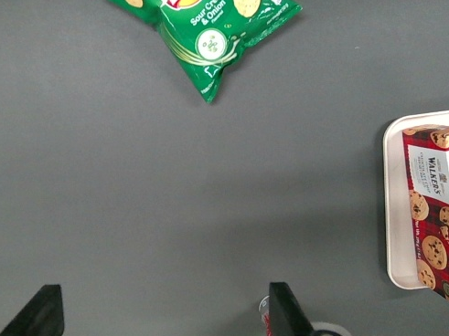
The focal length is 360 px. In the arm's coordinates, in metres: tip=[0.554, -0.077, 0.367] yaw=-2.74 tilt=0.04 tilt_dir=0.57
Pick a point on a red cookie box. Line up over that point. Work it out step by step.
Red cookie box: pixel (441, 154)
Spot straight below the gripper: (188, 164)
Gap right in the image ≈ 0.310 m
Gap up in the image ≈ 0.022 m
Image right, in the arm's axes = (cos(yaw), sin(yaw)) = (cos(-2.74), sin(-2.74)) = (-0.920, -0.391)
Image up, in the arm's axes = (-sin(yaw), cos(yaw)) = (0.391, -0.920)
Move = gap right × image right + gap up × image up = 0.310 × (-0.920, -0.391) + 0.022 × (0.391, -0.920) = (-0.277, -0.141) m
New position = tip + move = (0.554, -0.077) + (-0.277, -0.141) = (0.277, -0.218) m
Length of the move = √((-0.277)² + (-0.141)²) = 0.311 m
Lined up before moving (within 0.02 m)? 0.311 ≥ 0.02, so no
